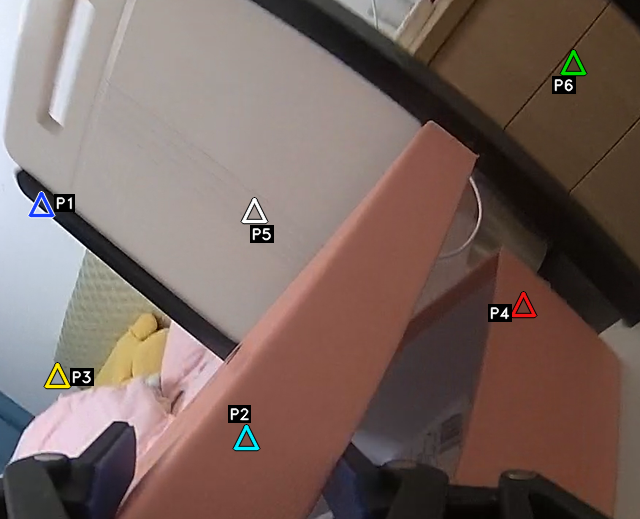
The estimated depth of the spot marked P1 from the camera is 51.3 centimetres.
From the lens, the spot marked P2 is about 11.5 centimetres away.
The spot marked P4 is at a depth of 28.2 centimetres.
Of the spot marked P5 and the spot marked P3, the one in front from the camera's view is the spot marked P5.
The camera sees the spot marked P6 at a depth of 67.2 centimetres.
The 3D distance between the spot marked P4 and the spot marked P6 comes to 55.2 centimetres.
